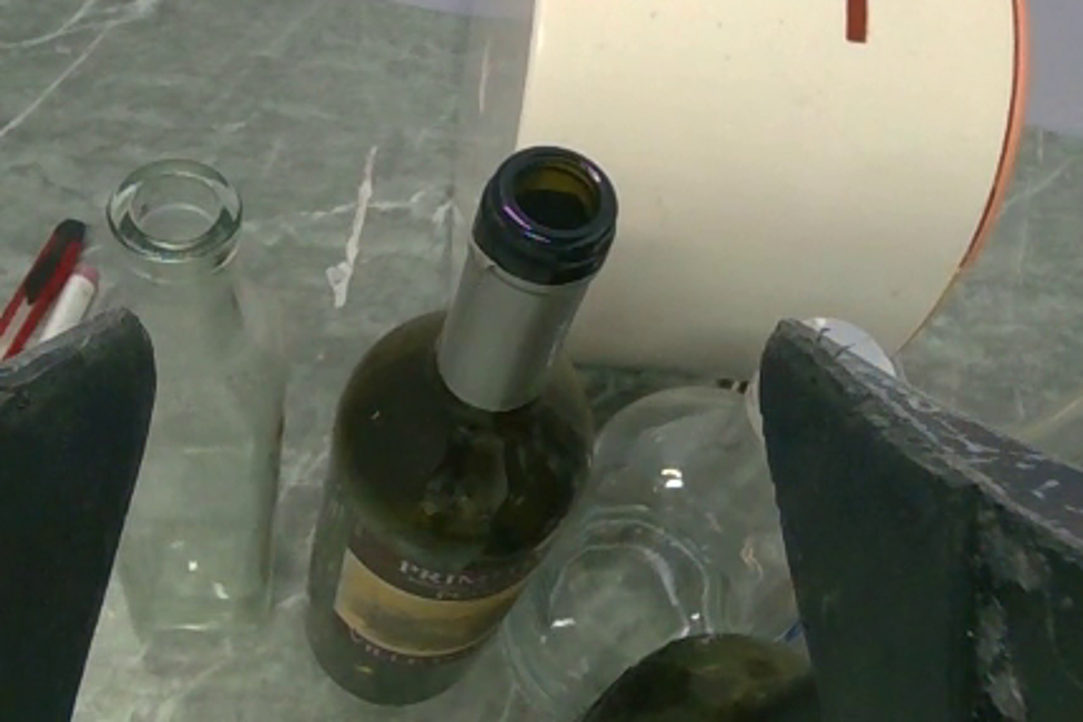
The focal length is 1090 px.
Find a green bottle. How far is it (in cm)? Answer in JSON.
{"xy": [465, 455], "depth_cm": 28.2}
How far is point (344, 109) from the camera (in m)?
0.610
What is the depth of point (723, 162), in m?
0.361
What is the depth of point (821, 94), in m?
0.358
